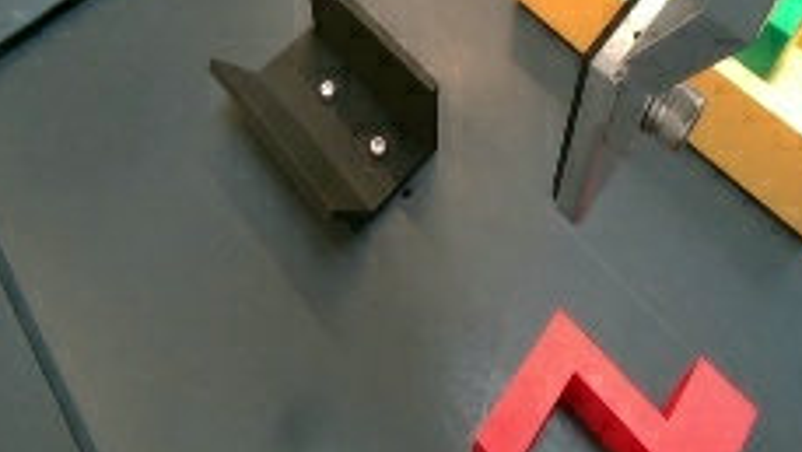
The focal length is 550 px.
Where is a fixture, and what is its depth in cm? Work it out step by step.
Location: (341, 113)
Edges: (285, 49), (407, 180)
Apparent size = √((407 − 285)² + (180 − 49)²) = 179 px
Real size ≈ 11.9 cm
Depth = focal length × real size ÷ apparent size = 550 × 11.9 ÷ 179 = 36.6 cm
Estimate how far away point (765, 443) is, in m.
0.280
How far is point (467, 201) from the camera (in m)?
0.342
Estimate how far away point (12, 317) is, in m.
0.300
